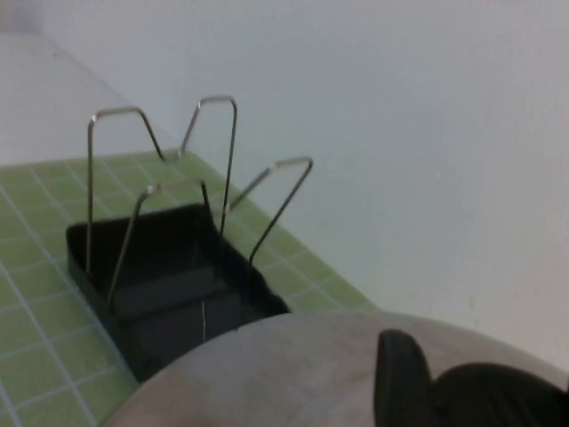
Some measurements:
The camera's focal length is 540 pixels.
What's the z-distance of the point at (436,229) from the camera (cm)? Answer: About 45.4 cm.
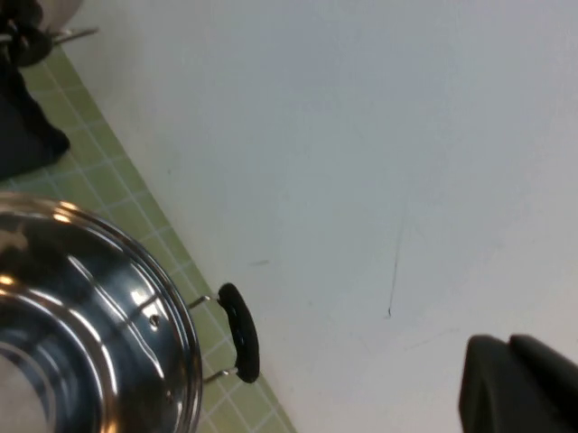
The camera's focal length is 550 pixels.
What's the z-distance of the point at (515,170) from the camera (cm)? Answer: About 40.3 cm.
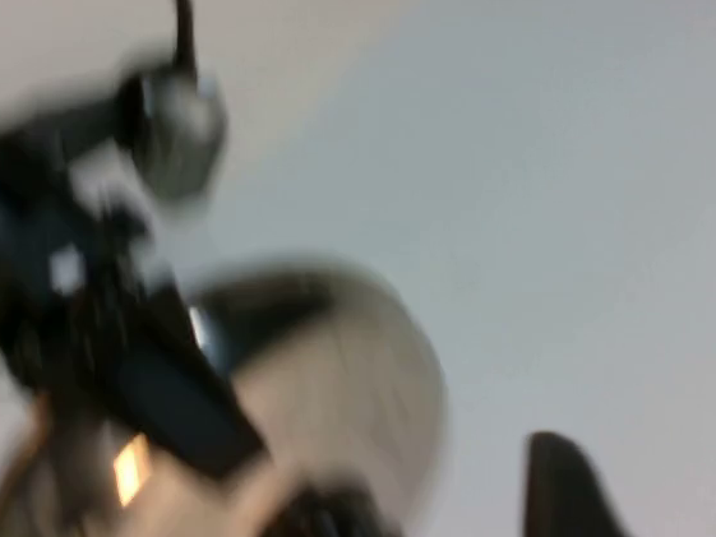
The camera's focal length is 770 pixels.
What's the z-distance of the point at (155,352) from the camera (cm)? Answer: About 23.9 cm.
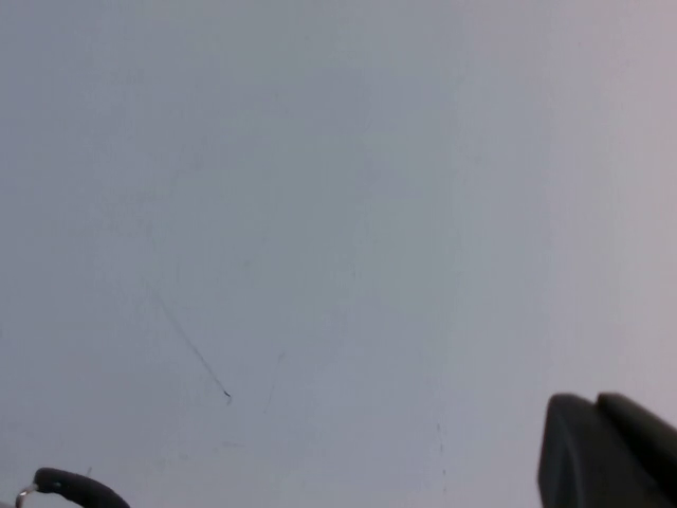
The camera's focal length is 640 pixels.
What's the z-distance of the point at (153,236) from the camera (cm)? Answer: About 44.8 cm.
